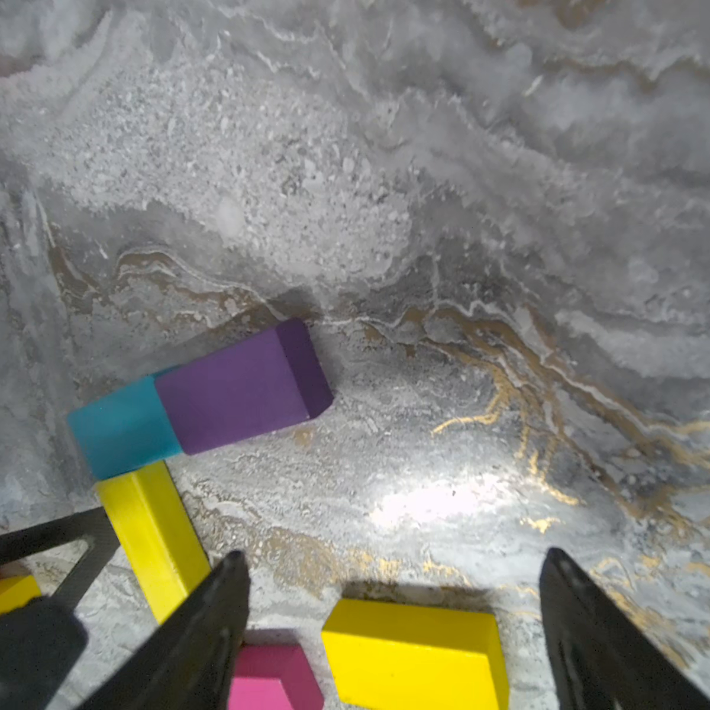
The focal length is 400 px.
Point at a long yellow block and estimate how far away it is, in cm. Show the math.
Position in the image: (152, 541)
Edges: (126, 554), (191, 523)
Apparent size = √((191 − 126)² + (554 − 523)²) = 72 px
Physical size ≈ 3.2 cm
Depth = focal length × physical size / apparent size = 400 × 3.2 / 72 = 17.8 cm
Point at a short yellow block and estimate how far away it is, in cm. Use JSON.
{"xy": [413, 652], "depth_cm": 13.1}
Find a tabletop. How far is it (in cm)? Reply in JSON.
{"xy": [585, 245], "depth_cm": 10.1}
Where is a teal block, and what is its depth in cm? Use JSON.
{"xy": [123, 430], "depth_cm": 15.7}
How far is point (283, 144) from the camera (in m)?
0.123
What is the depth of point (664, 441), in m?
0.104
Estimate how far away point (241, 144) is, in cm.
12.9
